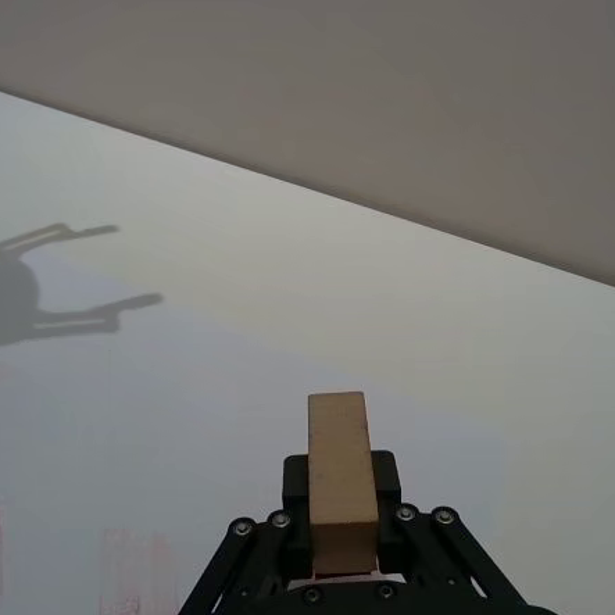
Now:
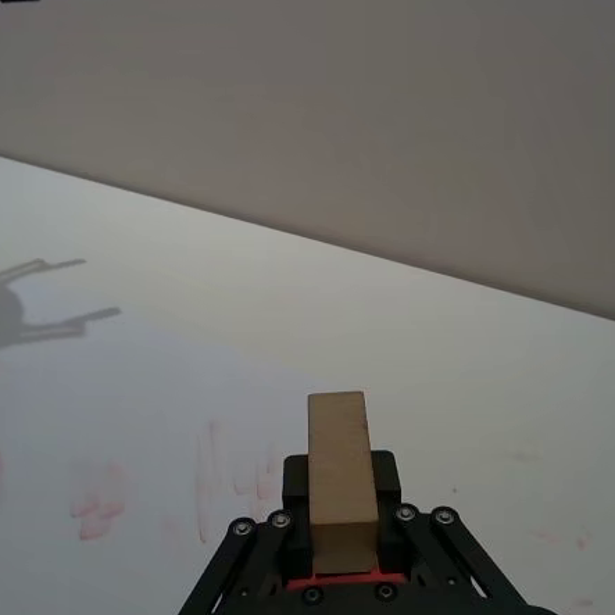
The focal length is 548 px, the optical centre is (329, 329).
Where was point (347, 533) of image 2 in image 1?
moved
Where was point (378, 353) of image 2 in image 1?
[494, 369]
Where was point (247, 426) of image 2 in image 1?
hidden
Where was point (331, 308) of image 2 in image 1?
[425, 304]
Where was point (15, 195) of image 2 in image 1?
[32, 142]
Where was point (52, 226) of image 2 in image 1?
[74, 183]
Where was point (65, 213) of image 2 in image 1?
[91, 167]
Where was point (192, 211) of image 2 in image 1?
[241, 171]
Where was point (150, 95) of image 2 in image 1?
[196, 23]
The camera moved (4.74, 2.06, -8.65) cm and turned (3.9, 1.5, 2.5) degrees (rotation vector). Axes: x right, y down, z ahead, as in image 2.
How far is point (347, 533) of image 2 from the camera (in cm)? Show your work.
Same point in image 1: it moved, so can't triangulate
Estimated depth ~ 14.2 cm
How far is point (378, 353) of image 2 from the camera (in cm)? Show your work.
Same point in image 1: (494, 369)
Lens distortion: small
Without the rotation = (494, 369) rotated by (-3.9, -1.5, -2.5) degrees = (482, 399)
Parallax in x = 482 - 378 = 104 px
Pixels from centre = 482 - 329 = 153 px
Depth = (focal length * move right - pixels from centre * move ahead) / parallax = (548 * 4.74 - 153 * (-8.65)) / 104 = (2597.52 - (-1323.45)) / 104 = 3920.97 / 104 = 37.7 cm
